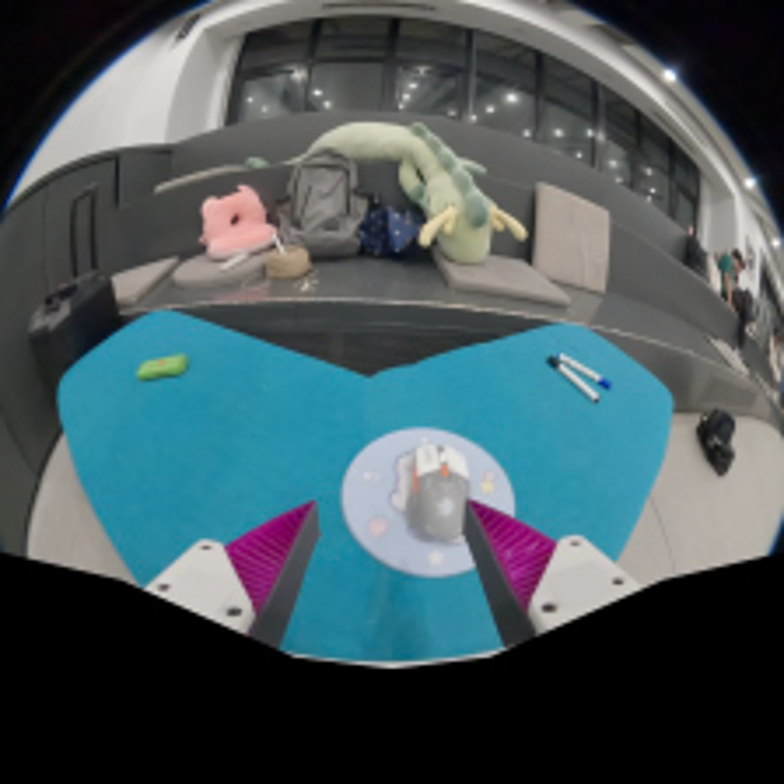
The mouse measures 0.057 metres across.
